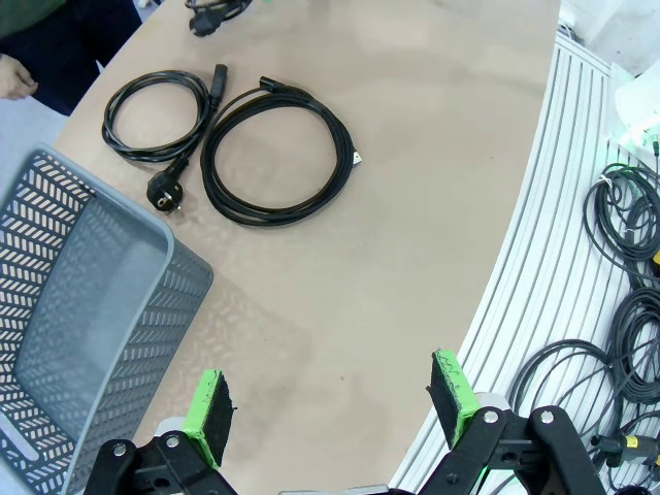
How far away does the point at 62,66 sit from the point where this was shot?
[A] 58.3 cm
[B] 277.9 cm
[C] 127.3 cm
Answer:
A
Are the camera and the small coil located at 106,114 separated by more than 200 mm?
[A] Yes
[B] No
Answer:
A
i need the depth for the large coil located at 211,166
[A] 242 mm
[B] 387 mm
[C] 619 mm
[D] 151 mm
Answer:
B
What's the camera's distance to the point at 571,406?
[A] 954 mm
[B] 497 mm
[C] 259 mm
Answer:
B
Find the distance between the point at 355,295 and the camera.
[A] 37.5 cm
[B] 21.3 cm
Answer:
A
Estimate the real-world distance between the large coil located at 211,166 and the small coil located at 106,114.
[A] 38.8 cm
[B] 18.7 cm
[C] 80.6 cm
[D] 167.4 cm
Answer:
B
